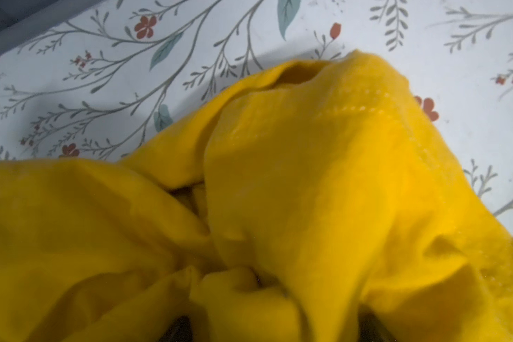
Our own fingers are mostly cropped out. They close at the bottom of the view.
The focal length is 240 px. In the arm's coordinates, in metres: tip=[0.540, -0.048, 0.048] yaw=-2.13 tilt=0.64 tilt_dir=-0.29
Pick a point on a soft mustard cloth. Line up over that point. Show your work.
Soft mustard cloth: at (136, 244)
Where the gripper would land: (284, 308)
Offset right in the image ≈ -0.053 m
Offset up in the image ≈ 0.033 m
Image right, in the arm's axes = (cos(yaw), sin(yaw)) = (cos(-2.13), sin(-2.13)) = (-0.531, -0.848)
Image up, in the arm's axes = (-sin(yaw), cos(yaw)) = (0.848, -0.531)
Move = offset right * image right + offset up * image up = -0.053 * (-0.531, -0.848) + 0.033 * (0.848, -0.531) = (0.056, 0.027) m
Goal = tip + move = (0.540, -0.048) + (0.056, 0.027) = (0.596, -0.021) m
Distance to move = sqrt(0.056^2 + 0.027^2) = 0.062 m
Lined up to begin with (within 0.02 m)? 0.062 >= 0.02, so no
